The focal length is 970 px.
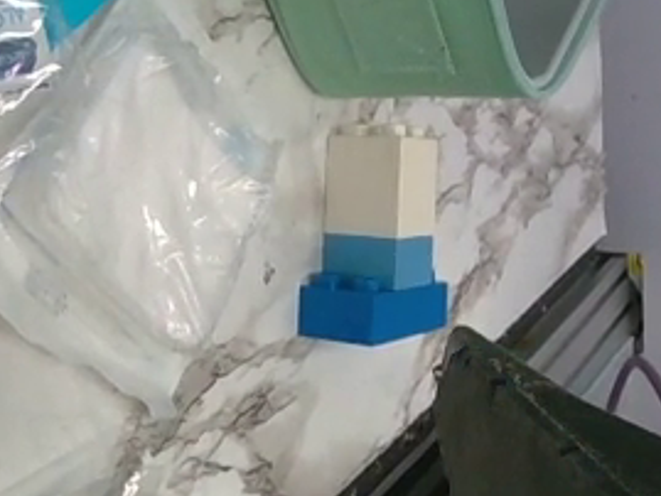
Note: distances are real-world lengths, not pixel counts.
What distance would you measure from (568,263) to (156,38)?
43.1cm

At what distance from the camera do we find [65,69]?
0.817 feet

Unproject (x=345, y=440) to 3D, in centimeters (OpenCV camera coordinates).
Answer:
(0.5, 8.0, 40.6)

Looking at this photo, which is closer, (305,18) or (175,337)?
(175,337)

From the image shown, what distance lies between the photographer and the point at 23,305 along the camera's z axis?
247 mm

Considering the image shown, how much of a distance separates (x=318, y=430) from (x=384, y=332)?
5.6 cm

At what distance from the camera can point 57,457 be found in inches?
10.34

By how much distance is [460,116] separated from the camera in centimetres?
48.3

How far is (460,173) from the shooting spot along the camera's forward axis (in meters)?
0.489

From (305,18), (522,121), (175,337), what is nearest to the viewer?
(175,337)

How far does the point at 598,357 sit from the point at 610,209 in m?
0.117

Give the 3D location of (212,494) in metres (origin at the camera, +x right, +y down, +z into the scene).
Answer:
(-0.041, 0.084, 0.328)

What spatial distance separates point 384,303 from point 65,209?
0.140 m

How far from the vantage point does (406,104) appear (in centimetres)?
43.1

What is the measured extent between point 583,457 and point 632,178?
2.237ft

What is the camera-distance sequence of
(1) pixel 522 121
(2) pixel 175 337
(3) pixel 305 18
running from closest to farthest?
(2) pixel 175 337
(3) pixel 305 18
(1) pixel 522 121

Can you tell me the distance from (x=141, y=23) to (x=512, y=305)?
34.5cm

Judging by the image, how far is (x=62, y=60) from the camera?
0.248 meters

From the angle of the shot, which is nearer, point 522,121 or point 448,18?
point 448,18

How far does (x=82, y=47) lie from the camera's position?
10.03 inches

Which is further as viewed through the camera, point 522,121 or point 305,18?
point 522,121

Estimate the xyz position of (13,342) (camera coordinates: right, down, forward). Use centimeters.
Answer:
(-8.3, 2.5, 24.5)

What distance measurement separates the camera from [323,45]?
33.5cm
